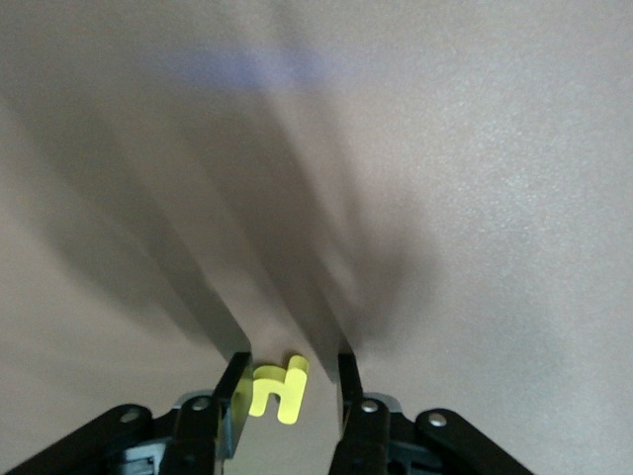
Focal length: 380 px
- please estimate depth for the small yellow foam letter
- Maybe 15.5 centimetres.
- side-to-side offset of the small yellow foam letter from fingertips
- Roughly 0.3 centimetres to the left.
